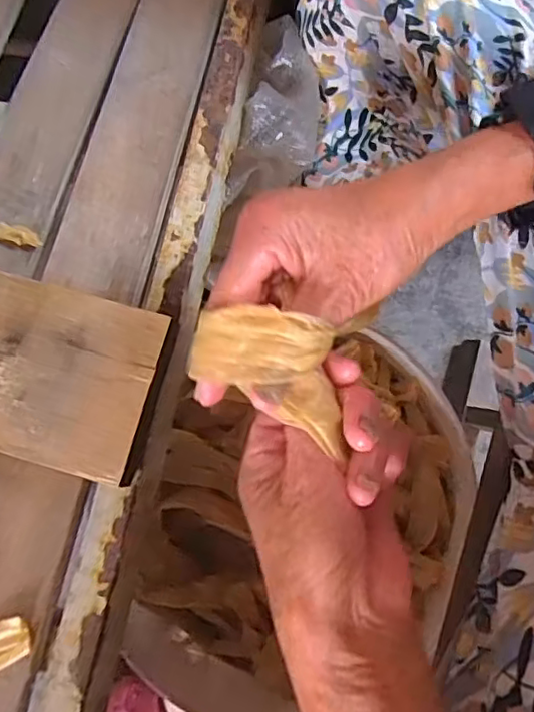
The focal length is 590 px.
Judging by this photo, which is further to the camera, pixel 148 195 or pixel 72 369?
pixel 148 195

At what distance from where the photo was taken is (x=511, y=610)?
28.8 centimetres

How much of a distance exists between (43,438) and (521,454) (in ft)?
0.790

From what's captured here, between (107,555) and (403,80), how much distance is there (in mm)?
311

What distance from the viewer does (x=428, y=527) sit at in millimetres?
440

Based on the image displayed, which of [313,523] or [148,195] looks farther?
[148,195]

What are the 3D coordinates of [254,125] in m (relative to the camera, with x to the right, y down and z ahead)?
(-0.009, -0.162, 0.392)

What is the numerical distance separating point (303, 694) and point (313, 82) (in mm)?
357

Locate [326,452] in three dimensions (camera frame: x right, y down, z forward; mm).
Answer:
(25, 36, 248)

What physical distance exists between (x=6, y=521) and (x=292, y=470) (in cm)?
17.1

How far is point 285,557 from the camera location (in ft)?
0.785

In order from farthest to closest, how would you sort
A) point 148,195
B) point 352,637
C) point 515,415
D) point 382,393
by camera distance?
point 382,393 > point 148,195 > point 515,415 > point 352,637

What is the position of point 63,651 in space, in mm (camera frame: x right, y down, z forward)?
(-91, 131, 324)

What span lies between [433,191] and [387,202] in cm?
2.0

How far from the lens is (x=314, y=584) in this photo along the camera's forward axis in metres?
0.232

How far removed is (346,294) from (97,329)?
151 millimetres

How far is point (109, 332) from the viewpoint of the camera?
0.330m

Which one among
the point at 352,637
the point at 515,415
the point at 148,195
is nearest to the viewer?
the point at 352,637

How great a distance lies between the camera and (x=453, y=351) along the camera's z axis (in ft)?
2.211

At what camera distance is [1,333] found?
33.8 centimetres

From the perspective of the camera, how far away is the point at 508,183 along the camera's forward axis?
9.09 inches

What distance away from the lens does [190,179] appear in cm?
36.2

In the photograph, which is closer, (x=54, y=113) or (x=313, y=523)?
(x=313, y=523)
